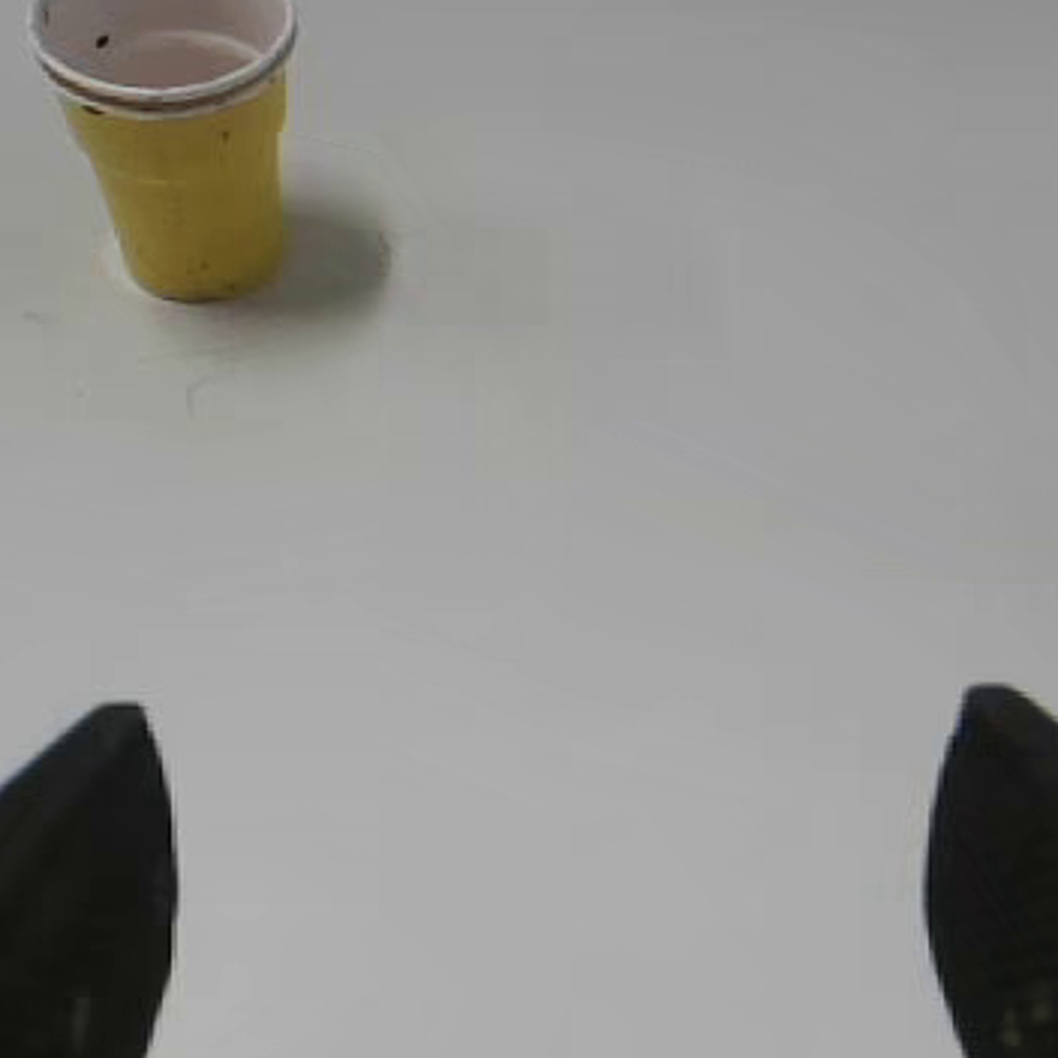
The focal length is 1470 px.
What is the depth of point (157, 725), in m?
0.35
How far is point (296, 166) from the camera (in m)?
0.48
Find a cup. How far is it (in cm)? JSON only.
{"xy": [160, 40], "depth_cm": 43.1}
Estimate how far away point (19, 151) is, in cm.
47.8
